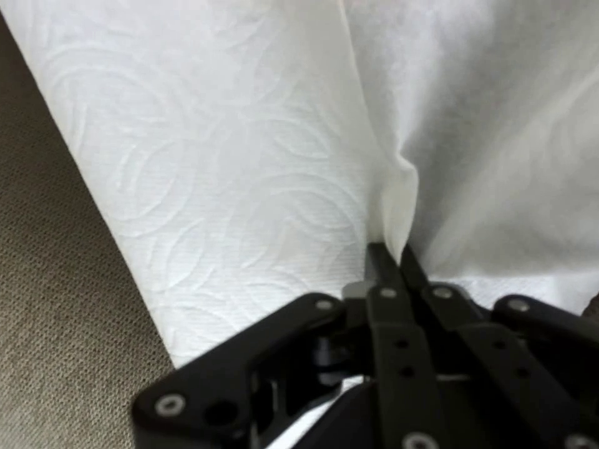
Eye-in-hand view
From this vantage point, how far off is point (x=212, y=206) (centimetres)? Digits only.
19.3
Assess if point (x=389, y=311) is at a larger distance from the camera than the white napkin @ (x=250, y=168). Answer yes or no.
No
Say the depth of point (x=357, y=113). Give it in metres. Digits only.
0.171
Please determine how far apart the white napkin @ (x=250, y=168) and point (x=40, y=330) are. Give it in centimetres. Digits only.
20.4
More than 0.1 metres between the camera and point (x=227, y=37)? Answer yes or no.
Yes
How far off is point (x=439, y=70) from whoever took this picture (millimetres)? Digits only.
166
